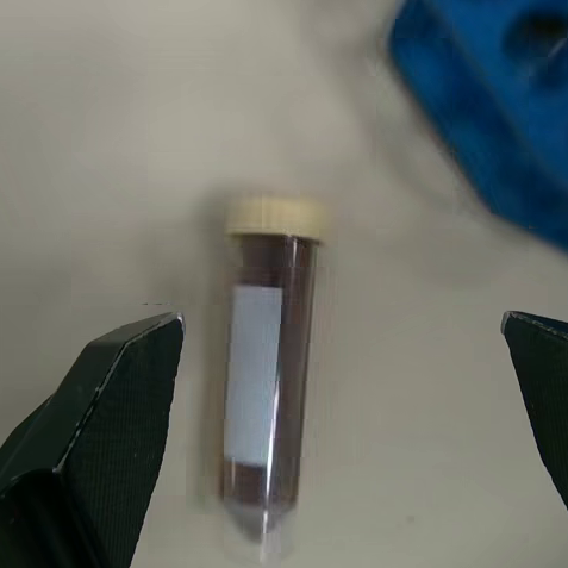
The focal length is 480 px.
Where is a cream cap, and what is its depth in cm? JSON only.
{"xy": [254, 214], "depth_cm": 14.8}
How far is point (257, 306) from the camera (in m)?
0.149
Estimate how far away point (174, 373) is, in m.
0.100
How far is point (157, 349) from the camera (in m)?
0.088
